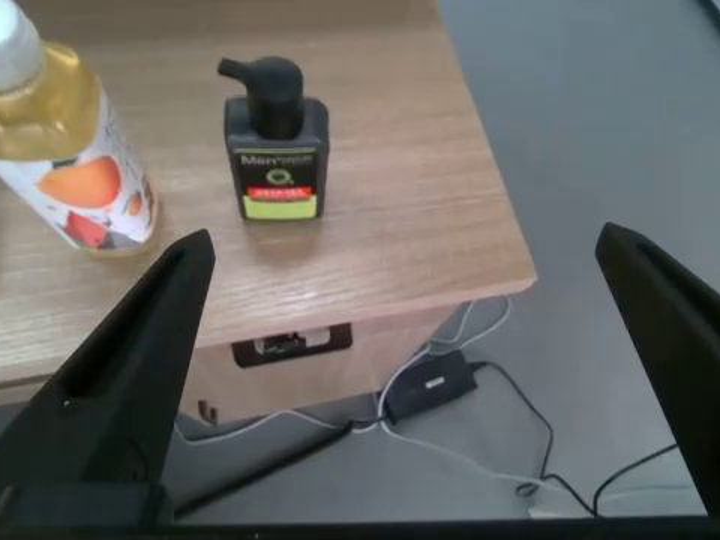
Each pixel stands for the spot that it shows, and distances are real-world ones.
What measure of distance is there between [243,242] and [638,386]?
1.17 m

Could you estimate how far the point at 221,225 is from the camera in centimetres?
40.1

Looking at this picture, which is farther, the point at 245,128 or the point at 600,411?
the point at 600,411

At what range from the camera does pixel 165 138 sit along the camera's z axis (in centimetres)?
41.9

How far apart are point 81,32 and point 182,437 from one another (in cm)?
77.9

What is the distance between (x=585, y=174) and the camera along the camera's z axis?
1.43m

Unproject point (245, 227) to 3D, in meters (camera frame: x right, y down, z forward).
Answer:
(-0.095, -0.036, 0.406)

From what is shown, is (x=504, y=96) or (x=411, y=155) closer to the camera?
(x=411, y=155)

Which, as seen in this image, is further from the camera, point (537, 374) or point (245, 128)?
point (537, 374)

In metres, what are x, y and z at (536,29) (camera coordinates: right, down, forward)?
(0.590, -0.807, 1.614)

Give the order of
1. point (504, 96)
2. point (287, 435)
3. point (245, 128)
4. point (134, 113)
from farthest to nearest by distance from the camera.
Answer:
point (504, 96) > point (287, 435) > point (134, 113) > point (245, 128)

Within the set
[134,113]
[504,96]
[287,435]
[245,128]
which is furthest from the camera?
[504,96]

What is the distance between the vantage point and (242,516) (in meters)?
0.96

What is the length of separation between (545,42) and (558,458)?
1.29m

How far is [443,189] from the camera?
45.2cm

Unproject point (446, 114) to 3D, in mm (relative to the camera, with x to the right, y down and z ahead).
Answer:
(85, -154, 482)

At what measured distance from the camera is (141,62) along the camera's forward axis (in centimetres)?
44.2

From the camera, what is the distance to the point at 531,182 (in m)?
1.39

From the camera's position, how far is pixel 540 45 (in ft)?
5.21

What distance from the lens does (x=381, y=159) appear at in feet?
1.48

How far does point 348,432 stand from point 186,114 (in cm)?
79.2

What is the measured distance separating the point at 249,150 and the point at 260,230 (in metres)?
0.11

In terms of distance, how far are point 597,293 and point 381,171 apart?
3.428 feet
